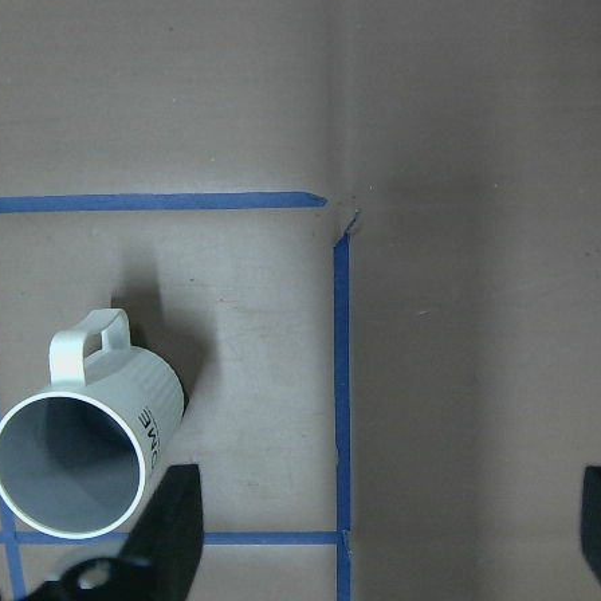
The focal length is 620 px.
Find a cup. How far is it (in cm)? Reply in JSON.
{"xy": [74, 452], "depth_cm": 39.0}
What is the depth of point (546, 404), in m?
0.414
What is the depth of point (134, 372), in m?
0.374
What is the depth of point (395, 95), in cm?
37.4
